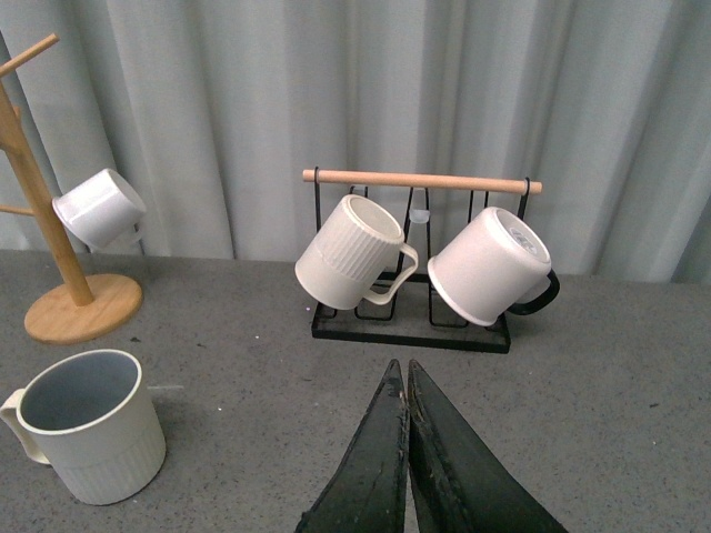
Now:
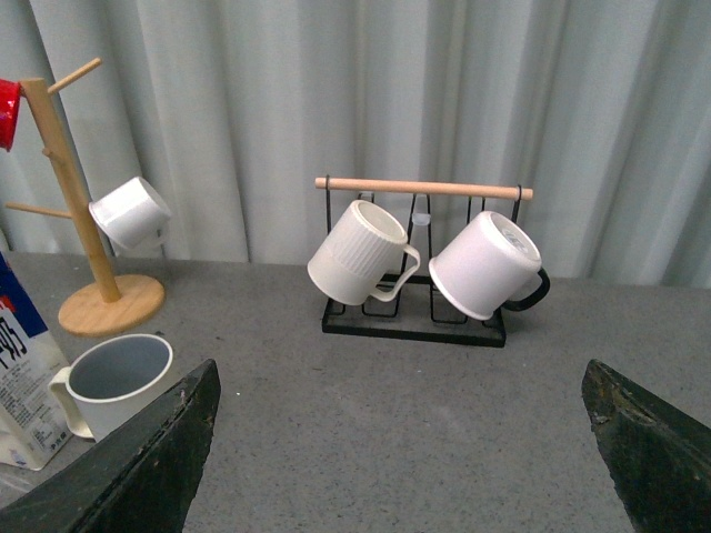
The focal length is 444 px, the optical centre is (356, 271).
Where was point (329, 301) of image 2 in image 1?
[319, 304]
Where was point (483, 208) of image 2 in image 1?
[487, 202]
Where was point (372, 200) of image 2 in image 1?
[366, 194]
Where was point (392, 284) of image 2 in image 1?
[388, 284]
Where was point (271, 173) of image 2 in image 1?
[256, 164]
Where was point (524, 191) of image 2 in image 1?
[532, 185]
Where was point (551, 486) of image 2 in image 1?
[564, 515]
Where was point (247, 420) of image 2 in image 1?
[228, 440]
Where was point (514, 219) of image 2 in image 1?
[521, 215]
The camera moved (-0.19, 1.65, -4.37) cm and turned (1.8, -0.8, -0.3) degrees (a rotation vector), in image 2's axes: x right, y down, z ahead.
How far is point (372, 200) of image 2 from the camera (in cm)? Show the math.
Same point in image 1: (366, 194)
Lens distortion: small
Without the rotation = (366, 194) rotated by (-1.8, 0.8, 0.3) degrees = (373, 208)
Shift in y = 208 - 200 = 8 px, too small to triangulate
Depth by eye ~ 55.0 cm
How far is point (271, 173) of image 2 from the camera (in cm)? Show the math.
Same point in image 1: (256, 164)
Lens distortion: small
Without the rotation = (256, 164) rotated by (-1.8, 0.8, 0.3) degrees = (264, 178)
Shift in x = 264 - 271 = -7 px, too small to triangulate
Depth by eye ~ 63.9 cm
